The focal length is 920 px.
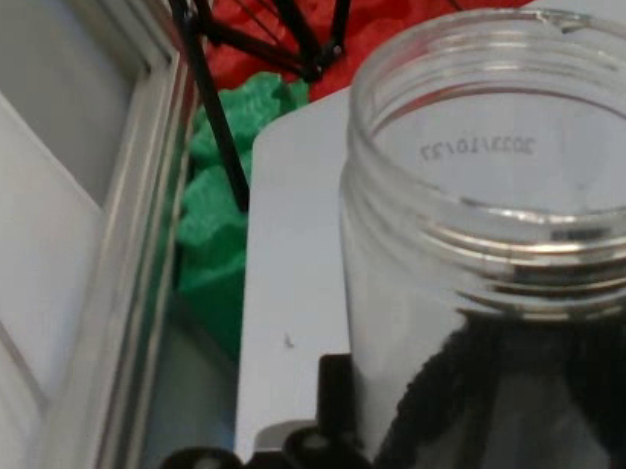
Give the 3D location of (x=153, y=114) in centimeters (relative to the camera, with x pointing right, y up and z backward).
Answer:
(-18.2, 13.7, -105.4)

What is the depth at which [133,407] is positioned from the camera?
753 millimetres

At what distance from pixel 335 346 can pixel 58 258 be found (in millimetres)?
365

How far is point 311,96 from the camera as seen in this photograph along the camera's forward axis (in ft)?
3.337

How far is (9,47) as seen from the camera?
3.094 ft

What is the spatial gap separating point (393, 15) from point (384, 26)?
0.143ft

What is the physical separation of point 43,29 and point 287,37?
0.282m

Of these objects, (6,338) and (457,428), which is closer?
(457,428)

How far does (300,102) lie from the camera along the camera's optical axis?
1.052m

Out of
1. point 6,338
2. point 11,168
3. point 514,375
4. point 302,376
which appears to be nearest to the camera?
point 514,375

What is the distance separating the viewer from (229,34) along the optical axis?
859 millimetres

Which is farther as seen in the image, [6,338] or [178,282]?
[178,282]

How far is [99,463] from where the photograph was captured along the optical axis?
2.233 ft

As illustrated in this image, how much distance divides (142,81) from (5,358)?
0.485m

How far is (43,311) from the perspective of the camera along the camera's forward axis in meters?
0.825

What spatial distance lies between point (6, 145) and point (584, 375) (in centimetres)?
81.0

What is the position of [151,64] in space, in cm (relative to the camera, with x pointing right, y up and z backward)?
(-20.3, 21.4, -116.2)

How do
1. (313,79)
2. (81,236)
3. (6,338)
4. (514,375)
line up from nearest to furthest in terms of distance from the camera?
(514,375), (6,338), (81,236), (313,79)

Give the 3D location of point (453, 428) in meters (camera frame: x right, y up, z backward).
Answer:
(0.023, -0.032, -0.149)

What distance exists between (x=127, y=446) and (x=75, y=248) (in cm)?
25.6

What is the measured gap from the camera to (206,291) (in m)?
0.922

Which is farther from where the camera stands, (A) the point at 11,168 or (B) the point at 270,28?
(B) the point at 270,28

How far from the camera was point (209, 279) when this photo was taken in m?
0.914
